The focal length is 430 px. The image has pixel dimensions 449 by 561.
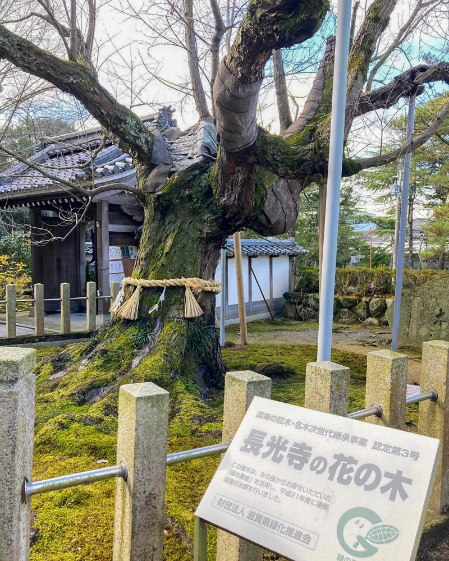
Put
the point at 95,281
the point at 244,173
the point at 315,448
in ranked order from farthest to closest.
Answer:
the point at 95,281 → the point at 244,173 → the point at 315,448

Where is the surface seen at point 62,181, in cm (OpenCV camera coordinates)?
(-167, -102, 445)

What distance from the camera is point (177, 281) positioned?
451 centimetres

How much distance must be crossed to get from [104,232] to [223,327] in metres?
3.38

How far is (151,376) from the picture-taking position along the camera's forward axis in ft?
13.0

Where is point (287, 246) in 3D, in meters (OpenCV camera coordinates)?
(2.17, -1.17, 14.84)

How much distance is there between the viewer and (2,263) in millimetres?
12156

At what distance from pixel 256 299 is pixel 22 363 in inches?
487

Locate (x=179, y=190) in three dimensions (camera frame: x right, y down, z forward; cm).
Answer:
(-49, -97, 466)

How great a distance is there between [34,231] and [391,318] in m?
8.80

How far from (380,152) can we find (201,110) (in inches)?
113

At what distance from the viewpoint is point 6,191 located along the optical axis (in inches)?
356

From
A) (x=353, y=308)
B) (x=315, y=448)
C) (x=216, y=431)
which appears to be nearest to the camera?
(x=315, y=448)

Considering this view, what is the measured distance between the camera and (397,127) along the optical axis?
604 centimetres

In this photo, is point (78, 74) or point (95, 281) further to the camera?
point (95, 281)

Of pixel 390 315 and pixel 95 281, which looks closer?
pixel 390 315

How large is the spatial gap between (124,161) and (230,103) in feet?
21.8

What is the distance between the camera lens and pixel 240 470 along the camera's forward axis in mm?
1493

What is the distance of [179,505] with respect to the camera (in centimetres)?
238

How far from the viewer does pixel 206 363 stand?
4785mm

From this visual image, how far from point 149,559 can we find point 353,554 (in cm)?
75

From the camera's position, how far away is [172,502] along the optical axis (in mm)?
2404
